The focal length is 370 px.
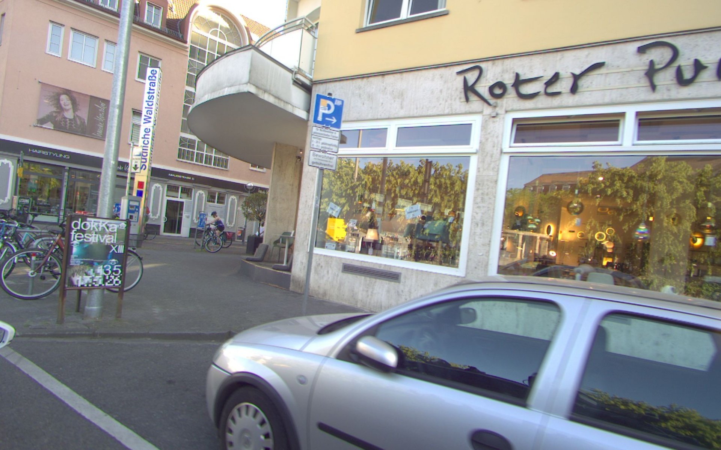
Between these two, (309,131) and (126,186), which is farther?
(126,186)

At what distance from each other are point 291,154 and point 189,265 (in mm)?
4116

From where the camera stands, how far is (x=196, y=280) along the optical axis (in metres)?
8.22

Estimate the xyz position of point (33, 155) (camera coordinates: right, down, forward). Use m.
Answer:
(-16.12, -3.76, 18.17)

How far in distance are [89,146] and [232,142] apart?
45.0 ft

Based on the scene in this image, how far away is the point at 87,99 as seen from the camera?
63.7 ft

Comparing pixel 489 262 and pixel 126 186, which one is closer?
pixel 489 262

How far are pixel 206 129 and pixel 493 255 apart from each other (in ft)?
26.3

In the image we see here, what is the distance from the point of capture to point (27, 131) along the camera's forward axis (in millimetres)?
18057

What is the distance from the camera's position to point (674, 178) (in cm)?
900

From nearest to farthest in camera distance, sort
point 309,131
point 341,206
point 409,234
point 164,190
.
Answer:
point 309,131, point 409,234, point 341,206, point 164,190

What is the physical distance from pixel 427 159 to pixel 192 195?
2007cm

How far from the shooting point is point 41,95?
59.9 ft

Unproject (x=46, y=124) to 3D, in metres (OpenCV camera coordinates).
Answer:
(-15.75, -5.30, 18.45)

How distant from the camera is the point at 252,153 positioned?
12313 millimetres

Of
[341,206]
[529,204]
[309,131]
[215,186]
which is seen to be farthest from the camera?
[215,186]

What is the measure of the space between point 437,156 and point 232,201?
20.5 metres

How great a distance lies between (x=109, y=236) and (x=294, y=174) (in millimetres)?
6103

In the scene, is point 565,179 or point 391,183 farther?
point 391,183

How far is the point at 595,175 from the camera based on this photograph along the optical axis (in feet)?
37.2

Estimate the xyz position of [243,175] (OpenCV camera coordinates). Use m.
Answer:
(-7.94, -3.85, 24.82)

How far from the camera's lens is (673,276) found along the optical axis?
8936 millimetres

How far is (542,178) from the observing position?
979 cm
